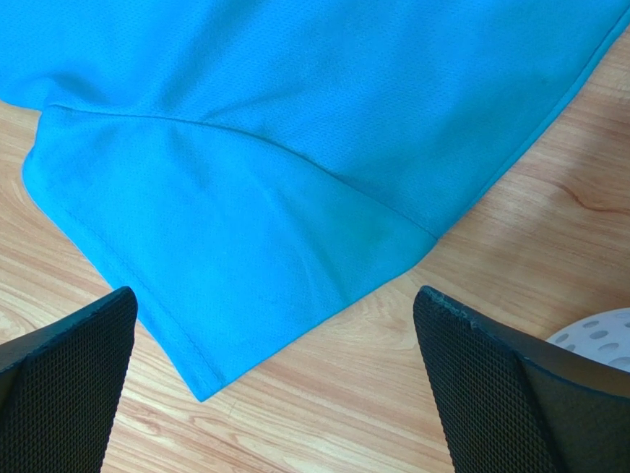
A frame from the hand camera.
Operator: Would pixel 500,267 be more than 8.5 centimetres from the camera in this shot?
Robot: Yep.
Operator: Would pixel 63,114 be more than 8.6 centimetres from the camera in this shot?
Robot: Yep.
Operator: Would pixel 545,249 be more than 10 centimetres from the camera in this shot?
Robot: Yep.
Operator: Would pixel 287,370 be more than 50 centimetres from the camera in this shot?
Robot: Nope.
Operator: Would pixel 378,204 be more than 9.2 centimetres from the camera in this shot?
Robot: Yep.
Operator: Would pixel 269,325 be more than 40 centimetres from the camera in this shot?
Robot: Nope.
